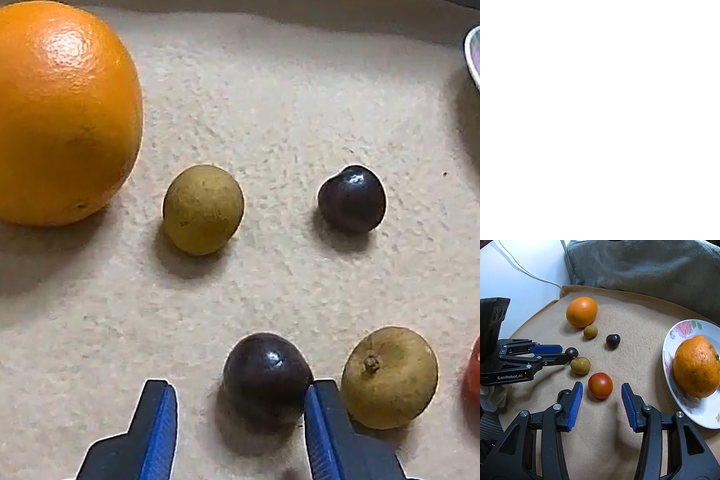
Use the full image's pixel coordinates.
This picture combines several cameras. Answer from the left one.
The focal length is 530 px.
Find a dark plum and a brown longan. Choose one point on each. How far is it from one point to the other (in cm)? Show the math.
Dark plum: at (266, 379), depth ≈ 12.5 cm
Brown longan: at (387, 376), depth ≈ 12.7 cm
Gap across the image ≈ 3.1 cm
Depth gap = 12.7 − 12.5 = 0.2 cm
Total distance = √(gap across the image² + depth gap²) = √(3.1² + 0.2²) = 3.1 cm
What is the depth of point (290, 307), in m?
0.159
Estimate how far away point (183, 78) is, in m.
0.209
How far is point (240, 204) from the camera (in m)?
0.159
